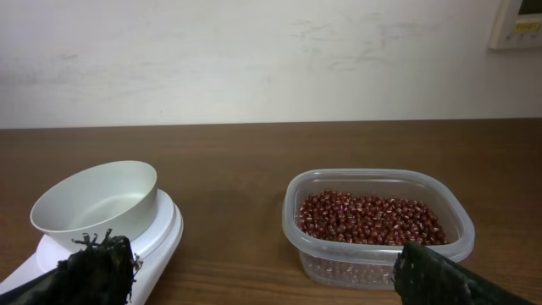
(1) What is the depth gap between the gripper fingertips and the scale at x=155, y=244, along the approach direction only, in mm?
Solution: 148 millimetres
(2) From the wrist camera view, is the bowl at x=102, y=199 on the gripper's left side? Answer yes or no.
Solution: yes
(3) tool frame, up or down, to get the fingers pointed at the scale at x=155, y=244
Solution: down
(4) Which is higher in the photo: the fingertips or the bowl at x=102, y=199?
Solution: the bowl at x=102, y=199
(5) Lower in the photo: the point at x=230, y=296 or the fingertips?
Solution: the point at x=230, y=296
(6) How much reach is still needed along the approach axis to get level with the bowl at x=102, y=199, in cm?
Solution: 20.9 centimetres
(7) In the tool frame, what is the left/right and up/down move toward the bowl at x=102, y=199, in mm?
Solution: 206 millimetres to the left / 123 millimetres down
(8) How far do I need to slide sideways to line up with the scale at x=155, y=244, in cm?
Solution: 12.0 centimetres to the left
